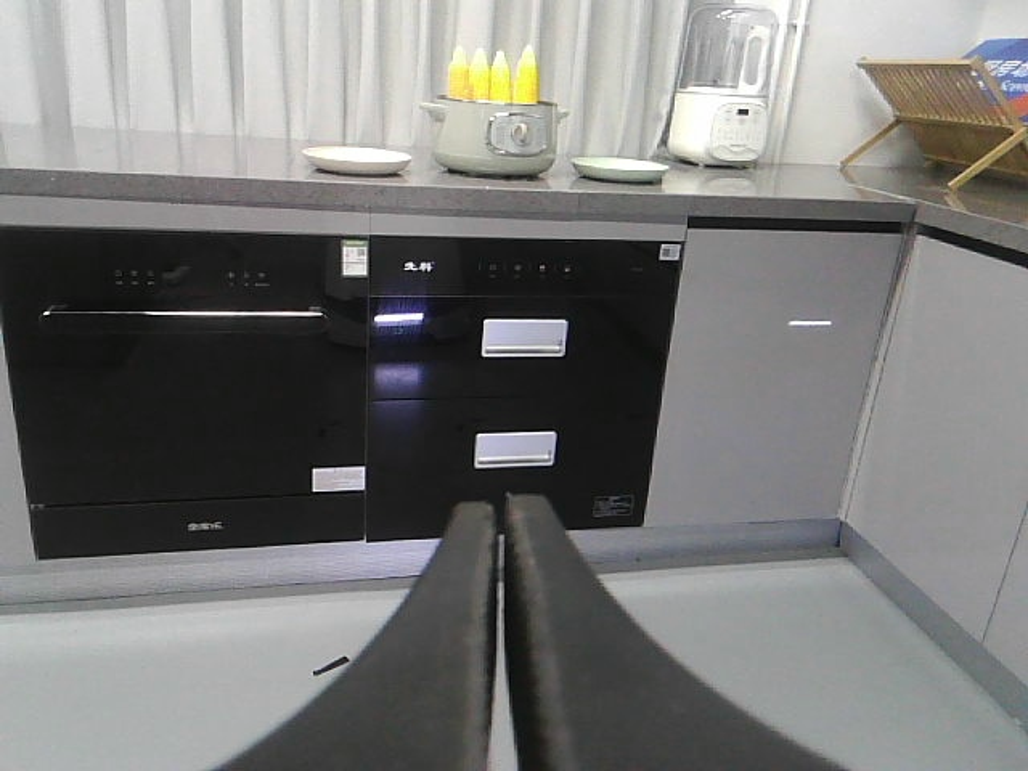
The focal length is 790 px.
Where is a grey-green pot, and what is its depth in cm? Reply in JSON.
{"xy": [495, 135], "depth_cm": 142.7}
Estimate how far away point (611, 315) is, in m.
1.51
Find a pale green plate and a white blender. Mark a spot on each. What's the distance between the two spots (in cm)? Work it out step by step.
Pale green plate: pixel (622, 169), depth ≈ 151.8 cm
White blender: pixel (726, 89), depth ≈ 188.3 cm
Difference across the image ≈ 40.8 cm
Depth difference = 188.3 - 151.8 = 36.5 cm
Distance = √(difference across the image² + depth difference²) = √(40.8² + 36.5²) = 54.7 cm
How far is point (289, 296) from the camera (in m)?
1.38
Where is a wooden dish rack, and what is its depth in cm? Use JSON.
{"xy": [946, 105], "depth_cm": 185.8}
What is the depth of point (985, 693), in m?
1.43
